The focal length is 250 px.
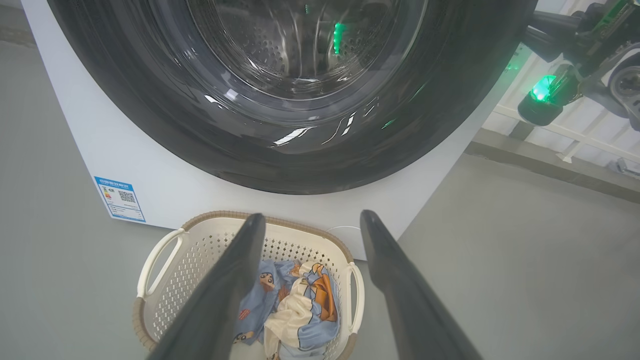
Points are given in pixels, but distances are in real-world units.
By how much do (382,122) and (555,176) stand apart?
1.612 meters

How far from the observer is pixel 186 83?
30.7cm

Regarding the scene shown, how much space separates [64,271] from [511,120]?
193.3cm

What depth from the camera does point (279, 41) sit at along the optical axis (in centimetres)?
31.8

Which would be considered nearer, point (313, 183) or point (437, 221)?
point (313, 183)

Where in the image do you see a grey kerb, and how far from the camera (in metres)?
(550, 167), 1.314 metres

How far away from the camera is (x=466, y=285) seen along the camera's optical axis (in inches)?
24.95

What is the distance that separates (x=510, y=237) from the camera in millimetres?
836

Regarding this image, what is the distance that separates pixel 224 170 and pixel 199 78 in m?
0.127

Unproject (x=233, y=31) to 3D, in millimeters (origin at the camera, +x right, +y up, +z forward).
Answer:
(-113, 209, 308)

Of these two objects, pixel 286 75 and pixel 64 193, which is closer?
pixel 286 75

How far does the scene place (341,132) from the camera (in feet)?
1.101

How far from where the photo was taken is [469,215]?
2.853ft

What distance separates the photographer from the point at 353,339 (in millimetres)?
330

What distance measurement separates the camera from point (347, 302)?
0.387 m

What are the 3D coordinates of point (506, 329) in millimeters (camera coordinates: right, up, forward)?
(440, -324, 569)

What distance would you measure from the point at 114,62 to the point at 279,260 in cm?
39.9

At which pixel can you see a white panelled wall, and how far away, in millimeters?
(595, 136), 1295 millimeters

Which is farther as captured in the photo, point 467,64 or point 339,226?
point 339,226
